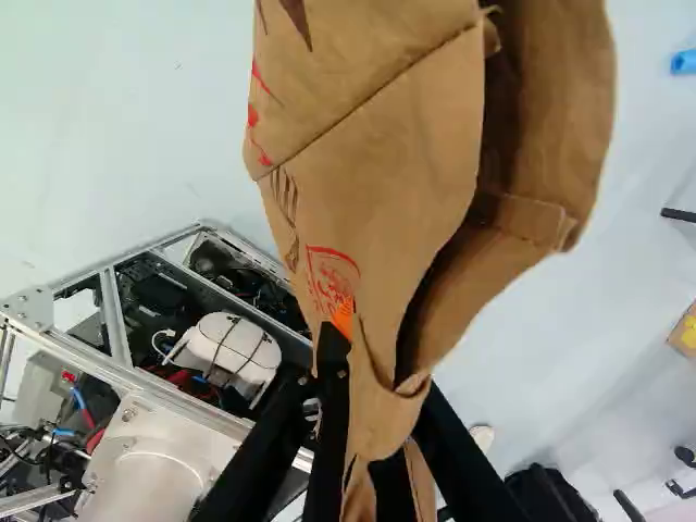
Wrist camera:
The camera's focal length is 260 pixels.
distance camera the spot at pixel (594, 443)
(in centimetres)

125.4 centimetres

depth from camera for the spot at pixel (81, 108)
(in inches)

26.0 inches

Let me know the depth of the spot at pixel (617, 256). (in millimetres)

869 millimetres

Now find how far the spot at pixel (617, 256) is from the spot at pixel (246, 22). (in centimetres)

130.4 centimetres

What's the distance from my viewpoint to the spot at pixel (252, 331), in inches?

19.1 inches

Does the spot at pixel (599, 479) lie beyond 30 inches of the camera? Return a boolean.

True

